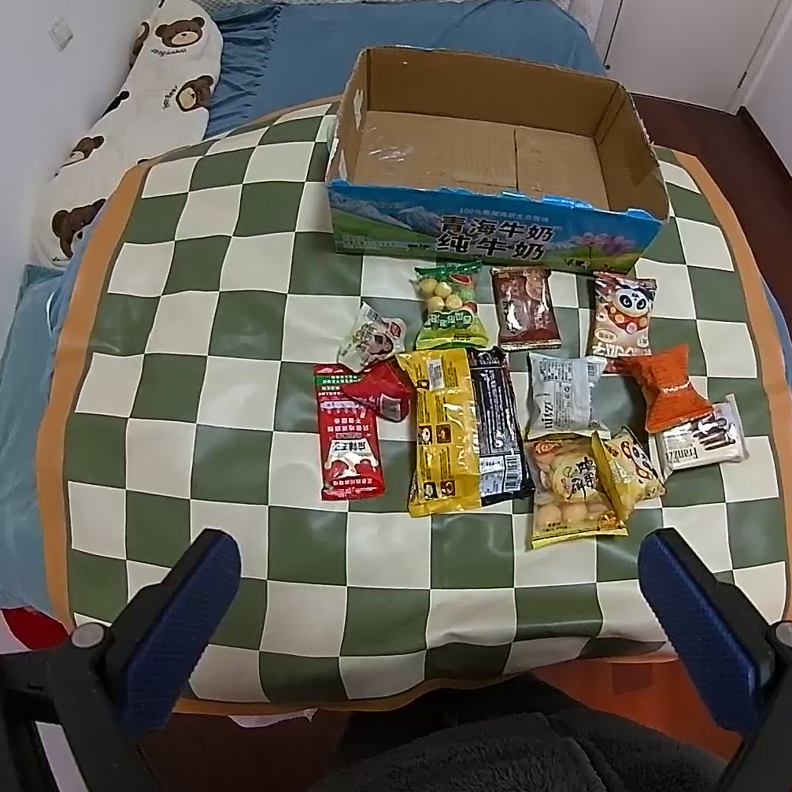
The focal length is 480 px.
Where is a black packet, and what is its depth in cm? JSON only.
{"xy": [498, 435], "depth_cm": 42.5}
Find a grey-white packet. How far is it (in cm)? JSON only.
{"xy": [563, 392], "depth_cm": 43.5}
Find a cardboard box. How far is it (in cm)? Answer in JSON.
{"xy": [632, 172], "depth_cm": 45.3}
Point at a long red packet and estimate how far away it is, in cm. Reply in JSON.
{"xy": [349, 435], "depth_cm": 42.4}
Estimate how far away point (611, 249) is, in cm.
42.9
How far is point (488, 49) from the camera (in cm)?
118.5
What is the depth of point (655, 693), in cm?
98.7
